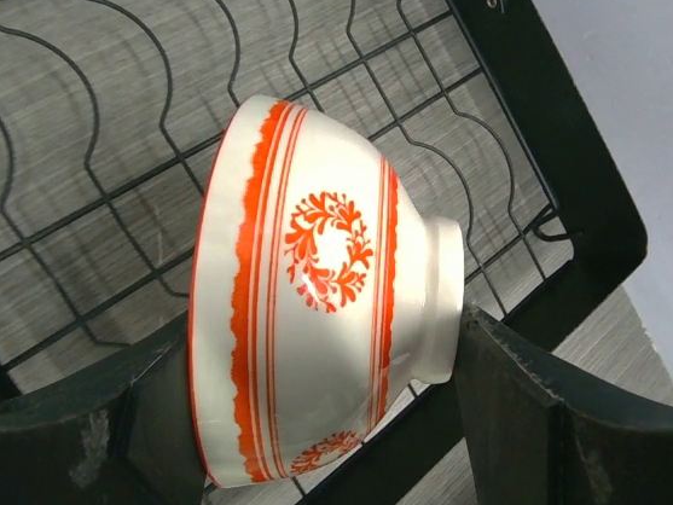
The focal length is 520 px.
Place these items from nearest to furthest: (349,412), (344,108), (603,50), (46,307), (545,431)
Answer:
(545,431) < (349,412) < (46,307) < (344,108) < (603,50)

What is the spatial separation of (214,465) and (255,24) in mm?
226

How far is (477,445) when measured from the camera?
4.69 inches

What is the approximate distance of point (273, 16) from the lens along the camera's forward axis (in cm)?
27.2

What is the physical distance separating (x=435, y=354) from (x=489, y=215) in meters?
0.195

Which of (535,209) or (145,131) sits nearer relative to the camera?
(145,131)

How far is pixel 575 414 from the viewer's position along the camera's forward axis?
70 millimetres

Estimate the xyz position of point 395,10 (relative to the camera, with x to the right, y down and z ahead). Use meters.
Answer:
(0.034, -0.137, 0.293)

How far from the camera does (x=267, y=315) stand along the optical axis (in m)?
0.105

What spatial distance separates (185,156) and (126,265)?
58 mm

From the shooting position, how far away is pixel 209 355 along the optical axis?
0.105 metres

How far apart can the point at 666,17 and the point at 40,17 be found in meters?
0.313

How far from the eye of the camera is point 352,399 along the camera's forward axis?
115 millimetres

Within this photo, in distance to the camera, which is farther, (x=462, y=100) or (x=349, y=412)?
(x=462, y=100)

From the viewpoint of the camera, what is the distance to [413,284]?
0.119m

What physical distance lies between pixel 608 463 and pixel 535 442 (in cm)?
2.4

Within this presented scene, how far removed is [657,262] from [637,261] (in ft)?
0.391

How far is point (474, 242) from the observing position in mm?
297

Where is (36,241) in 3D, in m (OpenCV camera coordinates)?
(-0.129, -0.005, 0.228)

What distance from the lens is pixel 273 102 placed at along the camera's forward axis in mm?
125

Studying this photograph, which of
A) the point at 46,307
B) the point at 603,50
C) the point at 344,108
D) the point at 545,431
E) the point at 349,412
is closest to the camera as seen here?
the point at 545,431

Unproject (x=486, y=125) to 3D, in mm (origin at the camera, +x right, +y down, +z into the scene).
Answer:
(84, -72, 291)

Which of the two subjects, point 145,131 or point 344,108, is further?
point 344,108
